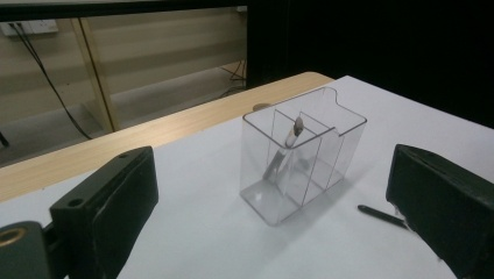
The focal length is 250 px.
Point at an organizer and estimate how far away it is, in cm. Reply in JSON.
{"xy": [293, 170], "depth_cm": 21.3}
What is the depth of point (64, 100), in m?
1.17
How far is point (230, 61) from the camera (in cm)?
174.0
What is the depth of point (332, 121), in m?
0.30
